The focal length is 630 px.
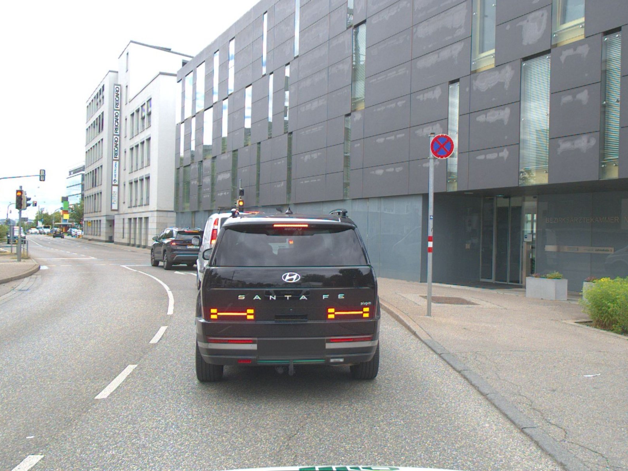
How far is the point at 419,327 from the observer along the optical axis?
32.3ft

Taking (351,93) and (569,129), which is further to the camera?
(351,93)

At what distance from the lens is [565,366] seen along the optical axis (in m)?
7.23

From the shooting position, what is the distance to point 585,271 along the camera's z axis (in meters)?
18.4

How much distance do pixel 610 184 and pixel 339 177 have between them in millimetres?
11752

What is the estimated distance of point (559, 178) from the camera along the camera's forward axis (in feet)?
50.6

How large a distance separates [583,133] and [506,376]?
396 inches

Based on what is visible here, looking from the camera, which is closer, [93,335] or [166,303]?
[93,335]

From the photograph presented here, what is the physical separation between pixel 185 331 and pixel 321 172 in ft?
57.9

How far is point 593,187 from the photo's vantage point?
663 inches

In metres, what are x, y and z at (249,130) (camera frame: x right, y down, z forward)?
(-3.64, -5.59, 35.56)

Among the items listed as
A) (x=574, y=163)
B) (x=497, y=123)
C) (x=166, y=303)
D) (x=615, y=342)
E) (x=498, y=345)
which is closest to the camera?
(x=498, y=345)

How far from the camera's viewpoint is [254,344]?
5.80 m

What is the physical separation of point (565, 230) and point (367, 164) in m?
7.61

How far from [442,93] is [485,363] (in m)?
13.6

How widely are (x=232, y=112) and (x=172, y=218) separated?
20264mm

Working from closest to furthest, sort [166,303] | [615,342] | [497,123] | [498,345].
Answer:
[498,345] < [615,342] < [166,303] < [497,123]

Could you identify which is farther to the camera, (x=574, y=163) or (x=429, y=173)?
(x=429, y=173)

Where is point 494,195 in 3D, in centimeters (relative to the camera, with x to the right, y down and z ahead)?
(598, -126, 2095)

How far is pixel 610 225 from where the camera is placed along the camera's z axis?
1778 centimetres

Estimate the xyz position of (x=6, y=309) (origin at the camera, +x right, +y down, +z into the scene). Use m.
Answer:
(-6.55, 1.49, 13.54)

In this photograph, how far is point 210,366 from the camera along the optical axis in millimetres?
6458

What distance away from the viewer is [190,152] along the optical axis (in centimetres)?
4562
